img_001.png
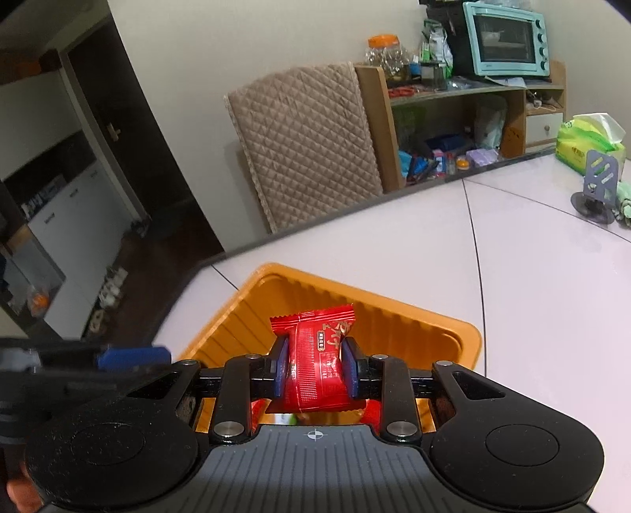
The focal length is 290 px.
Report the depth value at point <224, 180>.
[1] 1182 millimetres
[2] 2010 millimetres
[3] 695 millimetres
[1]
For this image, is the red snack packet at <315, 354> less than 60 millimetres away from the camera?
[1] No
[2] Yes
[1]
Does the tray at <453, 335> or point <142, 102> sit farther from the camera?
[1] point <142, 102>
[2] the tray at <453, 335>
[1]
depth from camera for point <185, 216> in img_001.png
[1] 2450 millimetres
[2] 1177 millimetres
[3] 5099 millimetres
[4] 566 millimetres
[1]
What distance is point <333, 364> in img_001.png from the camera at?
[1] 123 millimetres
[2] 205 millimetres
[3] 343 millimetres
[1]
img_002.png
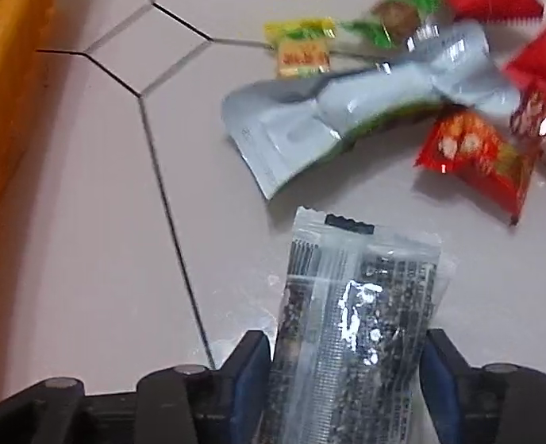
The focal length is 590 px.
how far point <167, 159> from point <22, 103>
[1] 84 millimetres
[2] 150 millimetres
[1]
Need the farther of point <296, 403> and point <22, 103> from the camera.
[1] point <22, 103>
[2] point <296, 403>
[1]
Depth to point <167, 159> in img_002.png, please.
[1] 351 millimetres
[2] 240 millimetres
[2]
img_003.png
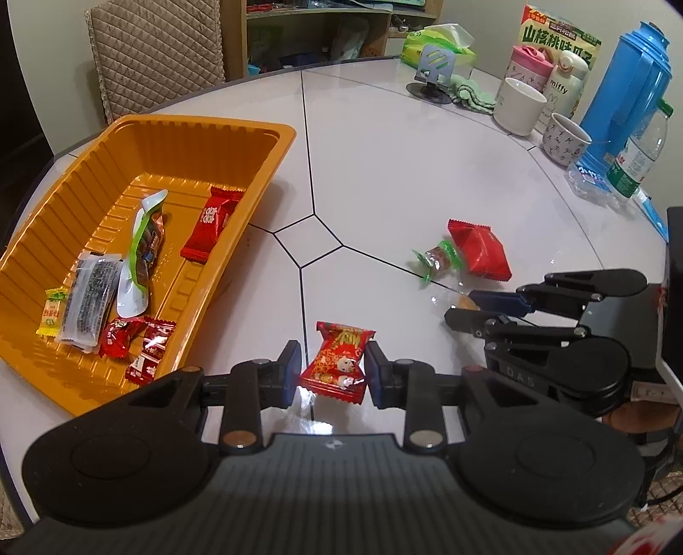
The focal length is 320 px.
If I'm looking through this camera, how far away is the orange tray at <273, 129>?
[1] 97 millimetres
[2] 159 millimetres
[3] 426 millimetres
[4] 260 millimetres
[4]
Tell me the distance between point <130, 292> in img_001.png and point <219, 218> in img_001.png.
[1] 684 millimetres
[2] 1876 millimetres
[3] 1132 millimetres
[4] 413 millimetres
[3]
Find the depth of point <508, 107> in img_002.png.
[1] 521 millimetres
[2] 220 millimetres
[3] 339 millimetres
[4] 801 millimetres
[2]
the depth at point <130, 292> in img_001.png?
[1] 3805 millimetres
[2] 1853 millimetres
[2]
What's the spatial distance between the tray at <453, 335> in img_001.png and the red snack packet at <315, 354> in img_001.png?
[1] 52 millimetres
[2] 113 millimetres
[2]
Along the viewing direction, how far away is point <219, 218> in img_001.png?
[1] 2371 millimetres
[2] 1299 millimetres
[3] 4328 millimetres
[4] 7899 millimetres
[2]
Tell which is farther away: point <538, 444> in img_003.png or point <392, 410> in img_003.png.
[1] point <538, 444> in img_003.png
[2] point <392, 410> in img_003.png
[2]
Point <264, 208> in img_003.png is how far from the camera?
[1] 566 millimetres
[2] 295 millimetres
[2]
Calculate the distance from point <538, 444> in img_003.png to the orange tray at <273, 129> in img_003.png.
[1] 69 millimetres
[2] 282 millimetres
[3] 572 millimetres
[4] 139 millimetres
[2]
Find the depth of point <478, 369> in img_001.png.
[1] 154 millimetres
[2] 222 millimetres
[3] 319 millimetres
[2]
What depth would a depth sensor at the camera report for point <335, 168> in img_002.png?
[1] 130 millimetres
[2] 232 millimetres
[2]
